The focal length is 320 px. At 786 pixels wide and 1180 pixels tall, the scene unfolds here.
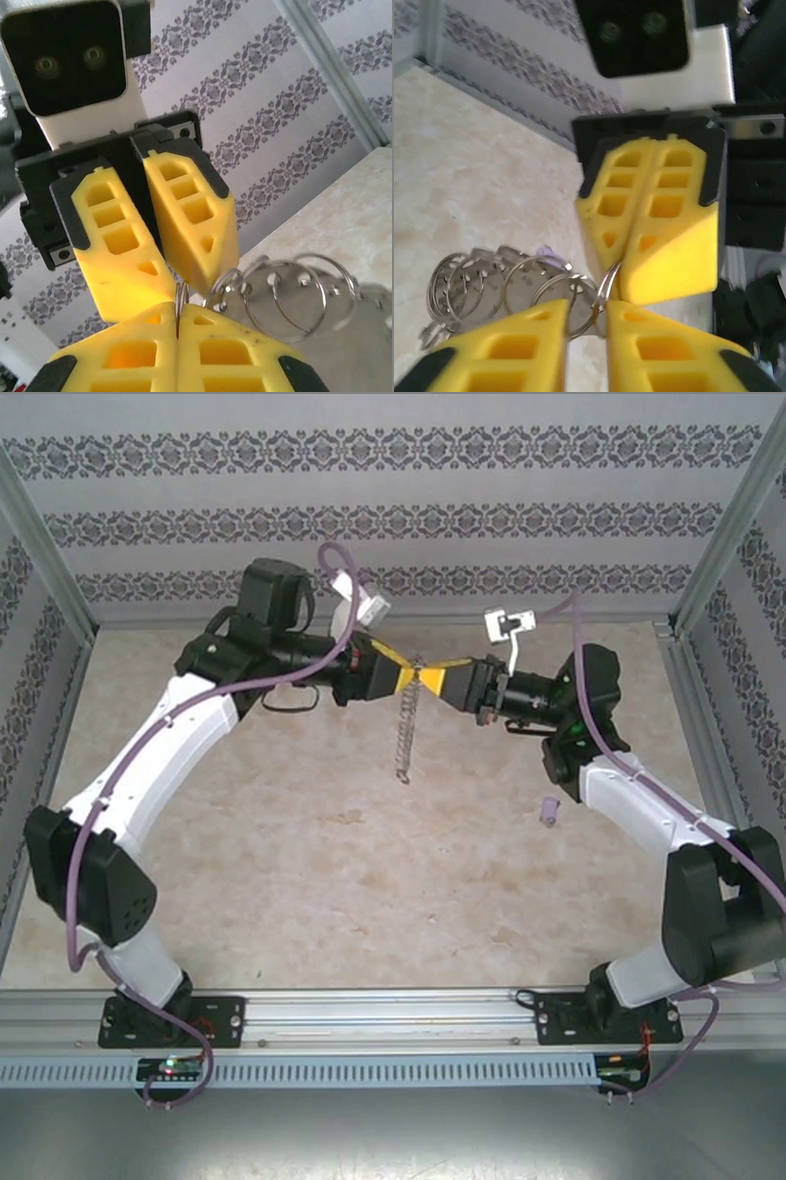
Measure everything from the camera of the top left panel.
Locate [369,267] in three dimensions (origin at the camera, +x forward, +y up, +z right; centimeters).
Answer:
(50.9, -11.1, 26.9)

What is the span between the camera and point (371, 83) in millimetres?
700

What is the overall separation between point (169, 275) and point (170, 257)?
0.155ft

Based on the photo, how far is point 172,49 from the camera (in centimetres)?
69.4

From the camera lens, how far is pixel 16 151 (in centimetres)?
21.6

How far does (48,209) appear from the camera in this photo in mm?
147

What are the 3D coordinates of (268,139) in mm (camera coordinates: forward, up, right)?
(776, 135, 173)

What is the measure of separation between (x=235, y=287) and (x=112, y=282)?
44mm

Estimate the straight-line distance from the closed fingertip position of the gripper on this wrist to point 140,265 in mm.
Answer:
22

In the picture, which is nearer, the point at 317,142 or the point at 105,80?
the point at 105,80

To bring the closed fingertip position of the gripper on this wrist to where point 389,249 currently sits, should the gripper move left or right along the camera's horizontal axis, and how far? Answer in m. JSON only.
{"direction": "right", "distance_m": 0.305}

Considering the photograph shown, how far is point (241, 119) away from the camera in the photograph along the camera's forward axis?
0.754 meters

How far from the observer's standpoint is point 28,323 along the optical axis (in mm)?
437

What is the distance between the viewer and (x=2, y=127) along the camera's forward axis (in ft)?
0.767

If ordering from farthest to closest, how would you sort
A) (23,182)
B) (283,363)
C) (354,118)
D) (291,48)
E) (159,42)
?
1. (354,118)
2. (291,48)
3. (159,42)
4. (23,182)
5. (283,363)

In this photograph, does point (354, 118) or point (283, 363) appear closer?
point (283, 363)

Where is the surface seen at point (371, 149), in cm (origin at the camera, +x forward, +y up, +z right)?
(80.9, 11.3, 43.1)

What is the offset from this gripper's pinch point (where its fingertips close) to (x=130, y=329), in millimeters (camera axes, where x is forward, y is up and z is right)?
(-19, 5, -10)

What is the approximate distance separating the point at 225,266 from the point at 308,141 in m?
0.744

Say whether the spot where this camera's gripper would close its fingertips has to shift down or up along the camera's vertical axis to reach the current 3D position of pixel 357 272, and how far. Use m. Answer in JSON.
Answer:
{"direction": "down", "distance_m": 0.084}

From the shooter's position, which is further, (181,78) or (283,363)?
(181,78)

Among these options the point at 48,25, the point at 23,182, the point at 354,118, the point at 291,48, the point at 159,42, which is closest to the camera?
the point at 48,25

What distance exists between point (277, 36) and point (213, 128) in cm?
24.4

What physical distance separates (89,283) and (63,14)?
0.095m

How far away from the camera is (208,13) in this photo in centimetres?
68.9

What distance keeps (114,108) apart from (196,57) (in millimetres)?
615

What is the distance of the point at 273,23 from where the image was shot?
71.5 cm
